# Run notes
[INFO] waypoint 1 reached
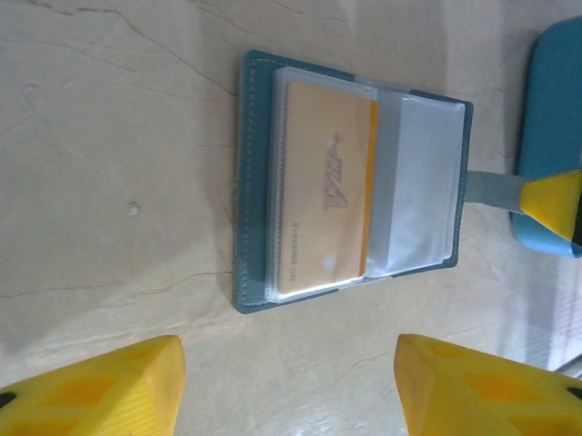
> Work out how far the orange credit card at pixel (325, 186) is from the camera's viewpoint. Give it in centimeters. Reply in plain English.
It's about 16 cm away.
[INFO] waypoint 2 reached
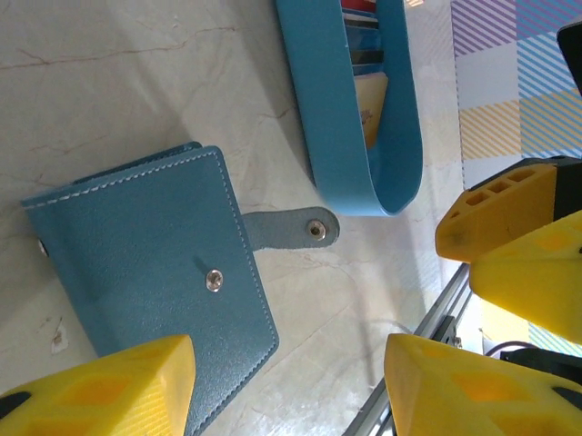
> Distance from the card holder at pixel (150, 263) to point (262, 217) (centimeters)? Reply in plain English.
6 cm
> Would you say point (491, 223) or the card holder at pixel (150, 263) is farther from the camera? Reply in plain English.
Point (491, 223).
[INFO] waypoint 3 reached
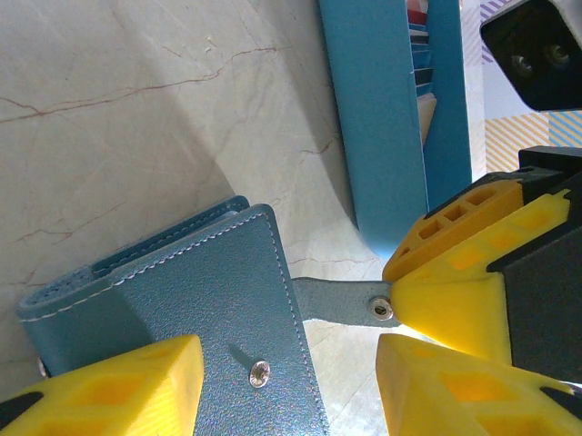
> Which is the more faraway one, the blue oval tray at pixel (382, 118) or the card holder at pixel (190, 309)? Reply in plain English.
I'd go with the blue oval tray.
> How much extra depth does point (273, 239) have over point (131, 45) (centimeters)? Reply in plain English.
Depth difference is 2 cm.
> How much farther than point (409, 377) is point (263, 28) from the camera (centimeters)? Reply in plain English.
7 cm.
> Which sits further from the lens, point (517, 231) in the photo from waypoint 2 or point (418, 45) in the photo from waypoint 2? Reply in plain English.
That's point (418, 45) in the photo from waypoint 2.
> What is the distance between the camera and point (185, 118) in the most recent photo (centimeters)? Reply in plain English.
Somewhere near 12 cm.
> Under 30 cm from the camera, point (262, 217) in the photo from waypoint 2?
yes
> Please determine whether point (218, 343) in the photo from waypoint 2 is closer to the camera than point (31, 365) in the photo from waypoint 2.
no
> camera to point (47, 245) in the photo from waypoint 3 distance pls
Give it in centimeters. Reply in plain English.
It's 8 cm away.
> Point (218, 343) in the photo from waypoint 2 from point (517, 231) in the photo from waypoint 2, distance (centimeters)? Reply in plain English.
Estimated: 15 cm.
